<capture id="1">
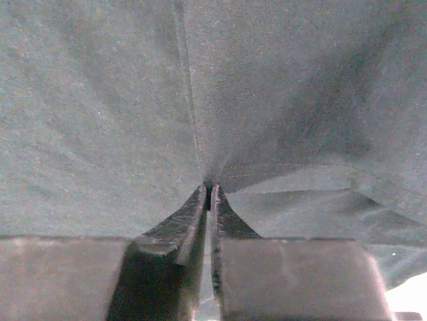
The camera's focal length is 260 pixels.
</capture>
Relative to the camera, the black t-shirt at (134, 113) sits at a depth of 6.1 in.
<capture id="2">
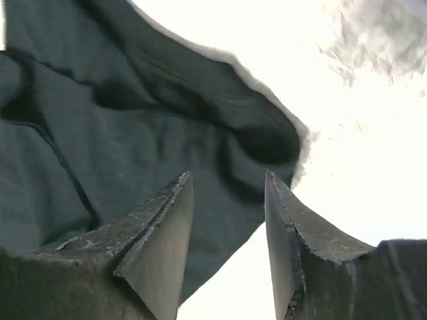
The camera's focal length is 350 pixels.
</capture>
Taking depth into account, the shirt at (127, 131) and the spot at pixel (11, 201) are 9.1 in apart.
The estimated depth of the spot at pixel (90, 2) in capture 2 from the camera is 9.5 in.
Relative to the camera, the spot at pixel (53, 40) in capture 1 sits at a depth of 5.2 in.
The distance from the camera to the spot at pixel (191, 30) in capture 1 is 5.1 in.
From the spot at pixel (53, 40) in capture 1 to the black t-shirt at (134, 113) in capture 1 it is 2.1 in.
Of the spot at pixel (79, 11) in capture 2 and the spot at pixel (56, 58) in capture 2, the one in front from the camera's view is the spot at pixel (79, 11) in capture 2.
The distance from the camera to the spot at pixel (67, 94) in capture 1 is 5.9 in.
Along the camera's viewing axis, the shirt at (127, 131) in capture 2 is 9.7 in out.
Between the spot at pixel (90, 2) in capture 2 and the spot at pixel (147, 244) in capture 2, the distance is 8.5 in.
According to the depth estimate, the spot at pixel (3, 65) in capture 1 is 5.5 in from the camera.
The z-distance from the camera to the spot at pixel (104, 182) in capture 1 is 7.5 in.
